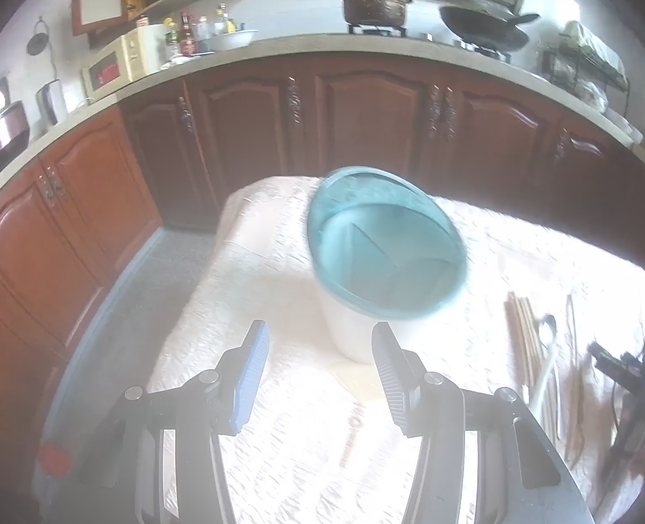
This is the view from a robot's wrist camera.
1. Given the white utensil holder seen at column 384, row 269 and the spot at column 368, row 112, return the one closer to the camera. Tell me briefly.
The white utensil holder seen at column 384, row 269 is nearer.
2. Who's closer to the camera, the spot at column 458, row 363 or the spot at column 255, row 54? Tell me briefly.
That would be the spot at column 458, row 363.
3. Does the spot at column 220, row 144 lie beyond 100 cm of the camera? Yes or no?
no
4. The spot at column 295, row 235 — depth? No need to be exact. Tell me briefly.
Looks like 33 cm.
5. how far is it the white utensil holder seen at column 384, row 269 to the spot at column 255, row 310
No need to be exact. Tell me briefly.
Close to 15 cm.
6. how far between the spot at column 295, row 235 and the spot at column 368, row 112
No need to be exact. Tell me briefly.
Around 53 cm, point to point.
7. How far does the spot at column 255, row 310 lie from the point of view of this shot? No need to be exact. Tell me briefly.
I'd say 28 cm.
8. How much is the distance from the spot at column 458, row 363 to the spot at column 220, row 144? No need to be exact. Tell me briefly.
I'd say 94 cm.
